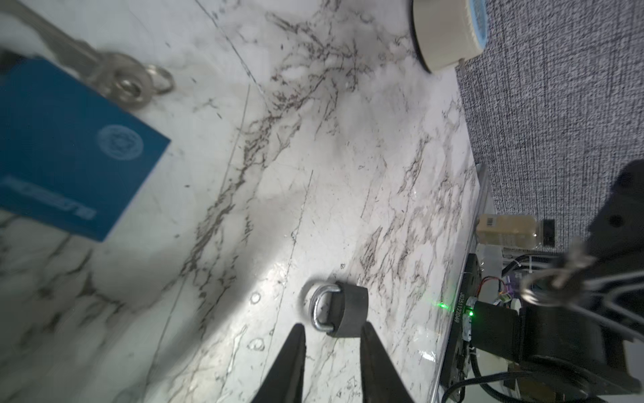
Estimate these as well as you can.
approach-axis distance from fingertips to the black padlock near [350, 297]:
5 centimetres
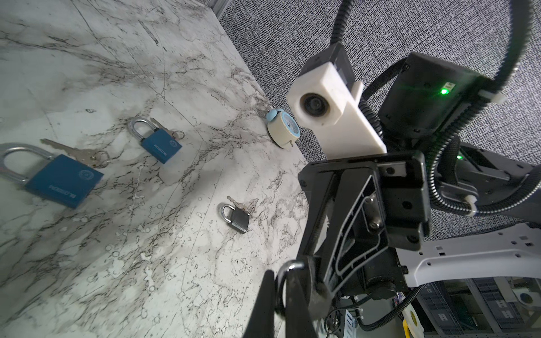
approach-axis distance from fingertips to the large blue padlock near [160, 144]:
18 centimetres
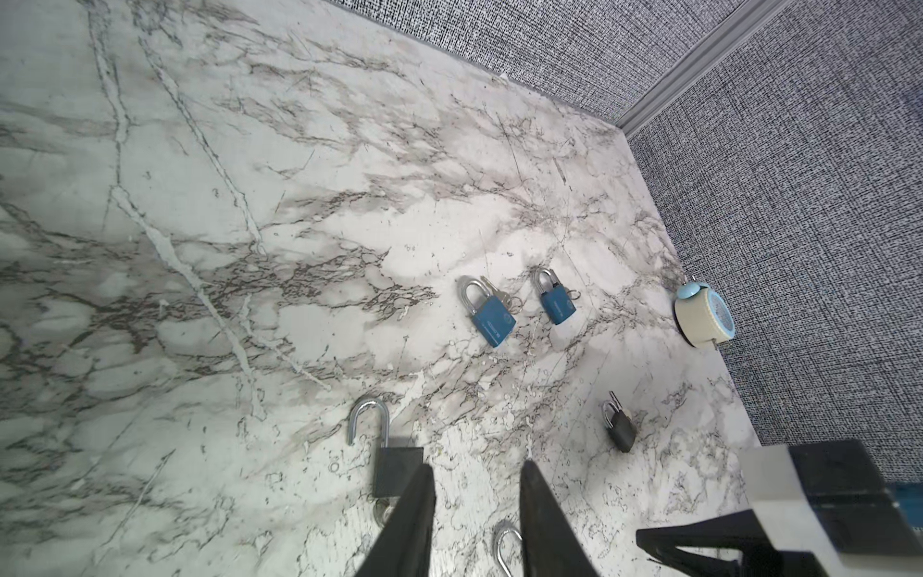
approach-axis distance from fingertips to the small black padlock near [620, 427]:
19 centimetres
